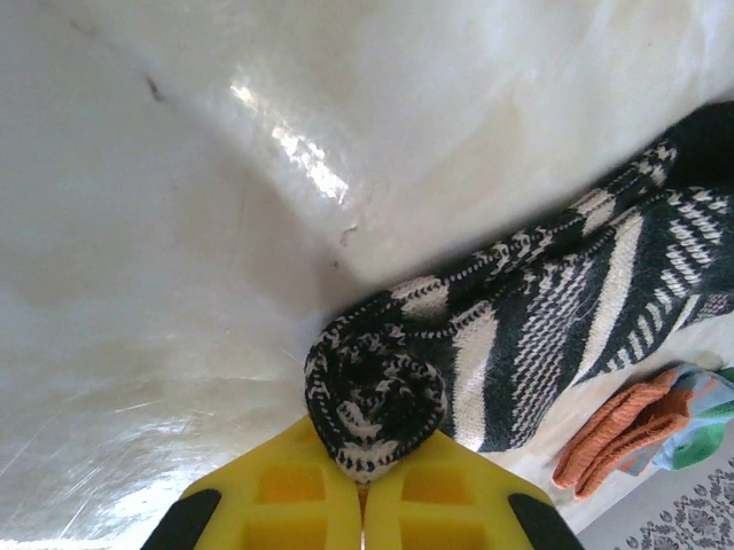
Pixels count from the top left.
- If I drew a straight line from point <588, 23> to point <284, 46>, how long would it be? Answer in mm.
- 51 millimetres
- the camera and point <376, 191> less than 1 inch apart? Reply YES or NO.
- NO
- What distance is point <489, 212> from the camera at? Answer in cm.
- Around 8.9 centimetres.
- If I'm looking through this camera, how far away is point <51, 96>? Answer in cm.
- Estimated at 4.5 centimetres.
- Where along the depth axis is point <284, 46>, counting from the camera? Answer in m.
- Close to 0.052 metres.
